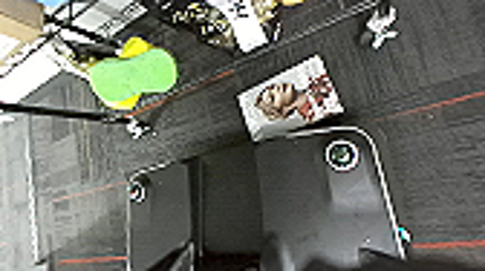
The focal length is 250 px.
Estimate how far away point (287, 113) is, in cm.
74.7
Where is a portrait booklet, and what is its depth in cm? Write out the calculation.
Position in the image: (293, 99)
Opposite edges: (247, 120), (331, 82)
Apparent span = sqrt((331 - 247)^2 + (120 - 82)^2) = 92 px
Real span ≈ 26.9 cm
Distance = focal length * real span / apparent span = 250 * 26.9 / 92 = 73.1 cm
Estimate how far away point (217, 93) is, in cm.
91.6
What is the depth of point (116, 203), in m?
1.162
